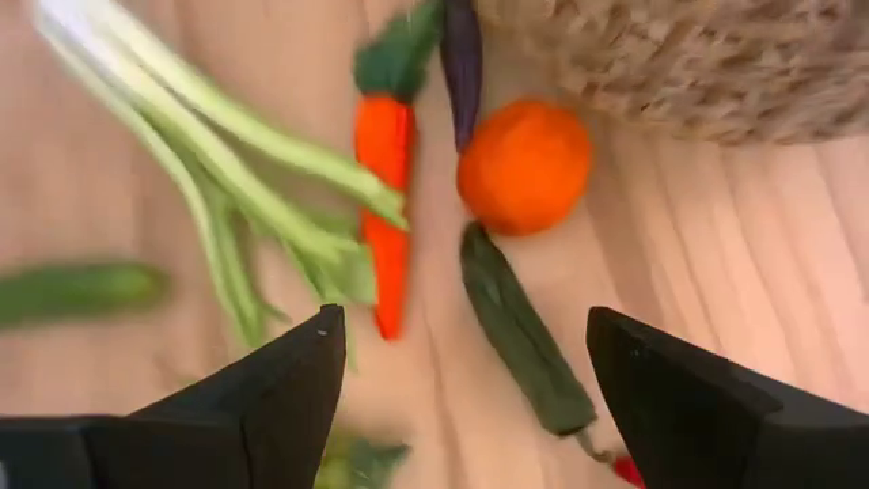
> Would the small cucumber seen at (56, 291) require a move to the left to line up with the stationary gripper? True or false?
false
> In terms of horizontal position, does the gripper sit left of the orange carrot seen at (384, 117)? True or false?
false
> Moving the orange carrot toward the long dark green vegetable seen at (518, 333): is that a move to the left or to the right in this view?
right
